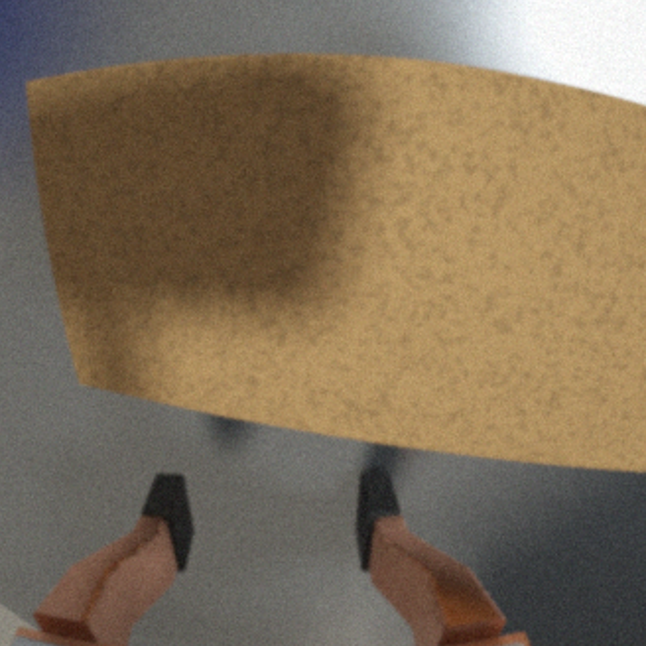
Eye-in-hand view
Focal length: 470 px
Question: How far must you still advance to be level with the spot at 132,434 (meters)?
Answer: 0.022 m.

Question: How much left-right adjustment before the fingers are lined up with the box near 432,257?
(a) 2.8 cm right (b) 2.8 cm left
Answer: a

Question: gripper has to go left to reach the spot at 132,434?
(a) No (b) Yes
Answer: b

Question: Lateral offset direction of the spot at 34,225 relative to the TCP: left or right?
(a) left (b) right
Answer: a

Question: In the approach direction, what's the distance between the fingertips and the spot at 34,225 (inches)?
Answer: 0.6 in.

